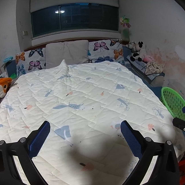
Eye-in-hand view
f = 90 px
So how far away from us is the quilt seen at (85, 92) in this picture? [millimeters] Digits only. 337
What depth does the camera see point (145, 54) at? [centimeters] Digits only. 108.6
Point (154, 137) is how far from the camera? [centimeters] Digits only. 18.6
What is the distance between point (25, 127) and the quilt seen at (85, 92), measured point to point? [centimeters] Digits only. 25.1
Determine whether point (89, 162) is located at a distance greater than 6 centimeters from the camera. Yes
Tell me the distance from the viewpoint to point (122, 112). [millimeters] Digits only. 264
